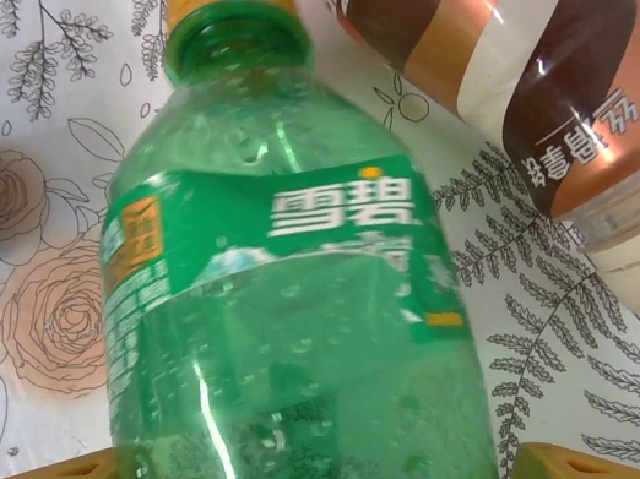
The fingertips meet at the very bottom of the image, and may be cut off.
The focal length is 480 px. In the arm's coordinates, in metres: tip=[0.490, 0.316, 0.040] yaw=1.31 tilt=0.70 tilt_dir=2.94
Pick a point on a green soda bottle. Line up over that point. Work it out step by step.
Green soda bottle: at (289, 366)
Spot straight below the gripper: (331, 468)
Gap right in the image ≈ -0.003 m
Gap up in the image ≈ 0.017 m
Image right, in the arm's axes = (cos(yaw), sin(yaw)) = (cos(1.31), sin(1.31)) = (0.258, 0.966)
Image up, in the arm's axes = (-sin(yaw), cos(yaw)) = (-0.966, 0.258)
Move = gap right × image right + gap up × image up = -0.003 × (0.258, 0.966) + 0.017 × (-0.966, 0.258) = (-0.017, 0.001) m
New position = tip + move = (0.490, 0.316) + (-0.017, 0.001) = (0.473, 0.317) m
Distance to move = √((-0.017)² + 0.001²) = 0.017 m
Already lined up (within 0.02 m)? 0.017 < 0.02, so yes
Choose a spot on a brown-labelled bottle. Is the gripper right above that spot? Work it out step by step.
Brown-labelled bottle: at (547, 109)
Spot straight below the gripper: (331, 468)
Gap right in the image ≈ 0.042 m
Gap up in the image ≈ 0.065 m
Image right, in the arm's axes = (cos(yaw), sin(yaw)) = (cos(1.31), sin(1.31)) = (0.258, 0.966)
Image up, in the arm's axes = (-sin(yaw), cos(yaw)) = (-0.966, 0.258)
Move = gap right × image right + gap up × image up = 0.042 × (0.258, 0.966) + 0.065 × (-0.966, 0.258) = (-0.052, 0.057) m
New position = tip + move = (0.490, 0.316) + (-0.052, 0.057) = (0.438, 0.373) m
Distance to move = √((-0.052)² + 0.057²) = 0.077 m
Lined up (within 0.02 m)? 0.077 ≥ 0.02, so no
